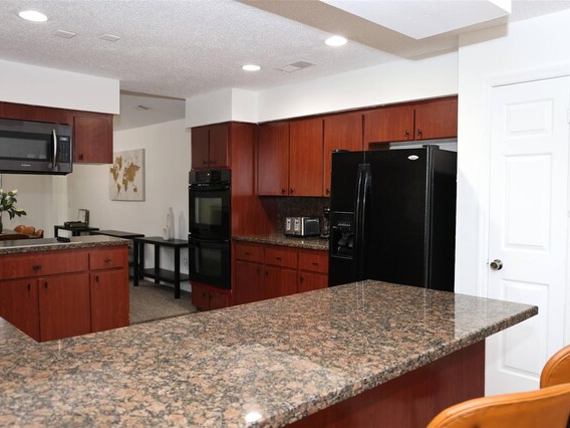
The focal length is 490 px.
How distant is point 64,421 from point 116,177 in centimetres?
774

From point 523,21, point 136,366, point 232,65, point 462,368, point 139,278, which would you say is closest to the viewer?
point 136,366

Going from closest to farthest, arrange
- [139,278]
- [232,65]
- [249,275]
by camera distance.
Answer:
[232,65], [249,275], [139,278]

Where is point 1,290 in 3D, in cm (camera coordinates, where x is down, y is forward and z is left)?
(56, 355, 207)

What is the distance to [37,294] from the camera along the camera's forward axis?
3.71 meters

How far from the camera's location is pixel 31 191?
8.47 m

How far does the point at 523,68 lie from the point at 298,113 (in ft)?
7.27

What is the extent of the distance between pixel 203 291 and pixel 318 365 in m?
4.47

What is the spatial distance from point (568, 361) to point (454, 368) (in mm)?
477

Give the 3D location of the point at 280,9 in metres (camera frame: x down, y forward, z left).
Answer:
(-1.18, 2.81, 0.03)

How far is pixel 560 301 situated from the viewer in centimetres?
280

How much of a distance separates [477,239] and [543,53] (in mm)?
1178

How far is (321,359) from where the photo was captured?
120 centimetres

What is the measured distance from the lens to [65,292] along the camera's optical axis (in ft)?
12.7

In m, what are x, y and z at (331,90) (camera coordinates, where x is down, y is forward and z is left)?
(-1.12, 4.42, -0.42)

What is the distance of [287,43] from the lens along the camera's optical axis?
345 cm

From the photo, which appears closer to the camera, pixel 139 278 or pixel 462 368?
pixel 462 368

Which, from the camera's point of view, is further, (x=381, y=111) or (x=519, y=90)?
(x=381, y=111)

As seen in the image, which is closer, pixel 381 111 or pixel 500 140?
pixel 500 140

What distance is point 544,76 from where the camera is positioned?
2.84 m

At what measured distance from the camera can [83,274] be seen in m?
3.98

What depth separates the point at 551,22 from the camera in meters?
2.81

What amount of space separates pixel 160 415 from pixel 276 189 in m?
4.23
